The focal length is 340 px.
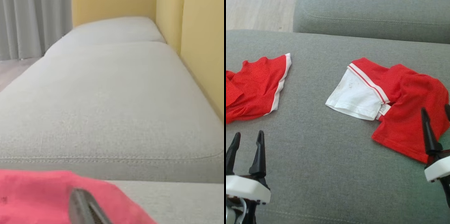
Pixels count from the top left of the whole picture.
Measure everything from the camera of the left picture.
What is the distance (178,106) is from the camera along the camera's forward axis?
0.744 m

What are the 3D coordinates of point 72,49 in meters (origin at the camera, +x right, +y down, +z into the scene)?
(-0.169, -0.263, 1.504)

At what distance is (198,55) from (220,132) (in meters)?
0.535

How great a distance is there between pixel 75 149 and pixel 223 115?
0.353 m

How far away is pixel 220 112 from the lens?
0.830 m

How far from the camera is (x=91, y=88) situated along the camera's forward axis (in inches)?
33.31

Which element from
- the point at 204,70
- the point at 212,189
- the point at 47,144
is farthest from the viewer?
the point at 204,70

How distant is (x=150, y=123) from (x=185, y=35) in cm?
82.3

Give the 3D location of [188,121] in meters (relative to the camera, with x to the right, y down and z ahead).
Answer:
(0.130, 0.020, 0.679)

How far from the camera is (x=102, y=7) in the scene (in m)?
2.799

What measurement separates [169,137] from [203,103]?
8.11 inches

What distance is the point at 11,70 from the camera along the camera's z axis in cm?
321.5

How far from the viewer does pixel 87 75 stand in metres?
0.975

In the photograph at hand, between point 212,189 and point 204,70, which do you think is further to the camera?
point 204,70

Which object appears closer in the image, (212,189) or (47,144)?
(212,189)

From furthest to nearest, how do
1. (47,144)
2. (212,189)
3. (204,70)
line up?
(204,70) → (47,144) → (212,189)

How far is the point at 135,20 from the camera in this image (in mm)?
2444

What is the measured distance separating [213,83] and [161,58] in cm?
31.5

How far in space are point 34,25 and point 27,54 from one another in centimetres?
30.6

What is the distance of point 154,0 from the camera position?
8.958 ft

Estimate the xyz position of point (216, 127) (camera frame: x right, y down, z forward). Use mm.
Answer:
(173, 31, 676)

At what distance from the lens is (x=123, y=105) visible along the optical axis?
72.6cm
